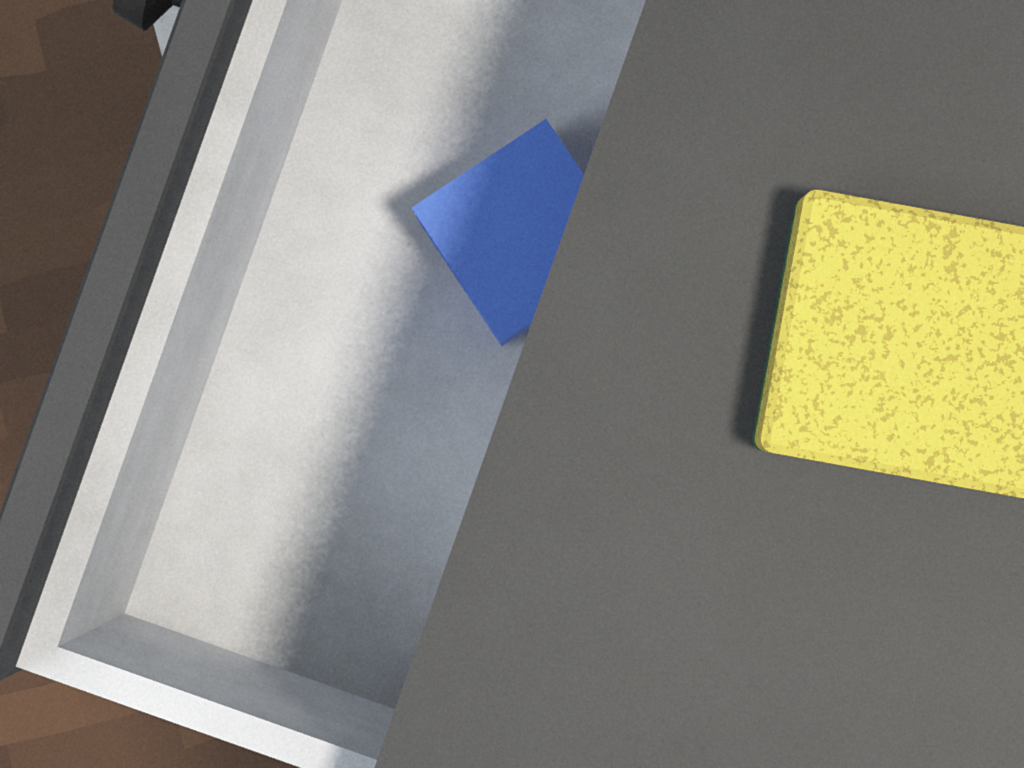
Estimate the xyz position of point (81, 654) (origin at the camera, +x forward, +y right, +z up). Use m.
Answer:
(0.694, -0.107, -0.067)

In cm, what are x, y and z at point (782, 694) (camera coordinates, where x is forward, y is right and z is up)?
(65.0, 6.3, -7.2)

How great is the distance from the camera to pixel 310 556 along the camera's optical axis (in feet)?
2.671

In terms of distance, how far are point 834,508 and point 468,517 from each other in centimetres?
8.5

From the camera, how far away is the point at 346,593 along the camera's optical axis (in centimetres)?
81.4

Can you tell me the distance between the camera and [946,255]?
0.625 metres

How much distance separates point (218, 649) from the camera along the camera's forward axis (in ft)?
2.647

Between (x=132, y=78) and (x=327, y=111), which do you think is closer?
(x=327, y=111)

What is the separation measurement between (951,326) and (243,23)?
0.635ft

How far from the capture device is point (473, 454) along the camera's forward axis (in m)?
0.815

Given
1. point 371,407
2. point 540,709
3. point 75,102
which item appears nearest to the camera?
point 540,709

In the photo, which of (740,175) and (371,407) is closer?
(740,175)

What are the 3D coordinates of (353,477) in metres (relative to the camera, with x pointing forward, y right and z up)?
(0.815, -0.046, -0.027)

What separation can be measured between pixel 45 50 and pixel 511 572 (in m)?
1.175

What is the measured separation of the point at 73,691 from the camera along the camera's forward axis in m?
1.754

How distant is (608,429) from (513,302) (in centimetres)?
12.7

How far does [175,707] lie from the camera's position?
0.693m

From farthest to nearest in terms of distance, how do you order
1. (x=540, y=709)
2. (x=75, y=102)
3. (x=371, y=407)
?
(x=75, y=102), (x=371, y=407), (x=540, y=709)

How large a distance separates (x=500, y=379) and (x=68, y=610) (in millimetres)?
172

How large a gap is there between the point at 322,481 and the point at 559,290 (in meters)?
0.184

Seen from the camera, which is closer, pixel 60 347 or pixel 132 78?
pixel 60 347

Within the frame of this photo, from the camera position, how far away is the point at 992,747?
0.649 m

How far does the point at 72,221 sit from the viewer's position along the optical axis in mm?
1758
